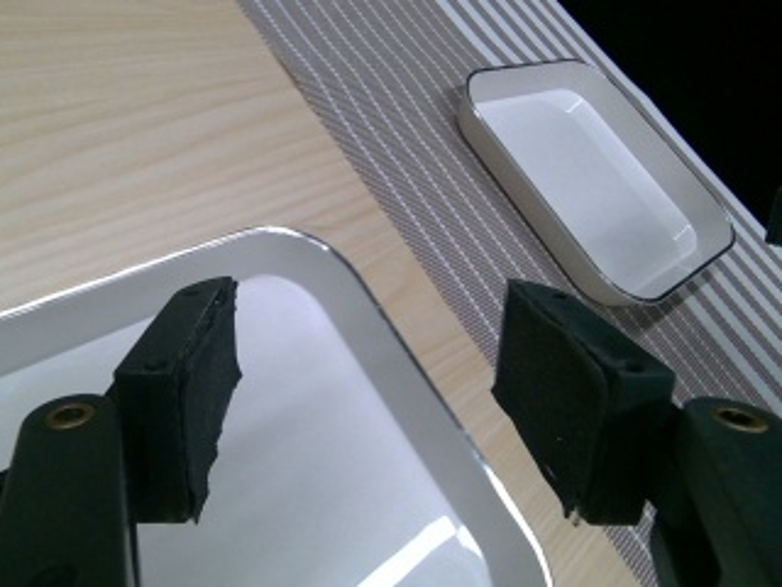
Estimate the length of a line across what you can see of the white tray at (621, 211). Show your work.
Real size ≈ 15.9 cm
Opposite edges: (511, 66), (679, 285)
Apparent size = √((679 - 511)² + (285 - 66)²) = 276 px
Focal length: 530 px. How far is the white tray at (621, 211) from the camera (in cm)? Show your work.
Distance from the camera = focal length × real size / apparent size = 530 × 15.9 / 276 = 30.5 cm
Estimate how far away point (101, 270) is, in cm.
17.3
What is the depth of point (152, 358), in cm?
7.3
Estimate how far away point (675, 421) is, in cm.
6.8
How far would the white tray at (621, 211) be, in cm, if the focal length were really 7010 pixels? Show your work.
Distance from the camera = focal length × real size / apparent size = 7010 × 15.9 / 276 = 403.8 cm
